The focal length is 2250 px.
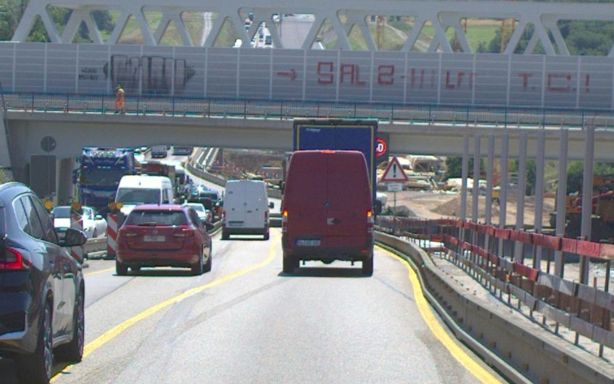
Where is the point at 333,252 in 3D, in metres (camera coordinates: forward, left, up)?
(47.04, -0.56, -1.25)

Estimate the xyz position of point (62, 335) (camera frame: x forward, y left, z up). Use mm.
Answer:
(17585, 1919, -1119)

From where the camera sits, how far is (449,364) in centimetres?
2068

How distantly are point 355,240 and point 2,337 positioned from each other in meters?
30.5

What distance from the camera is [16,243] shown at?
16716 mm

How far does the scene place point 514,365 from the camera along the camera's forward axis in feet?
68.2

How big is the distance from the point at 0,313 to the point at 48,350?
64 centimetres

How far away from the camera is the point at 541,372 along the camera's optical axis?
18469 mm

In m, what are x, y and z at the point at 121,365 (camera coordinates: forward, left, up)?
(19.86, 1.64, -1.52)

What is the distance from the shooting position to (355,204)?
4703 cm

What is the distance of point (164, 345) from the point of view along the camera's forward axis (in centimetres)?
2287

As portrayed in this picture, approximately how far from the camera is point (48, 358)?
16989 mm

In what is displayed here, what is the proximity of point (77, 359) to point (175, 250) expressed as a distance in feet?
83.2

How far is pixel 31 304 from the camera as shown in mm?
16666

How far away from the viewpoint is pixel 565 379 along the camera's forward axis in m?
16.8
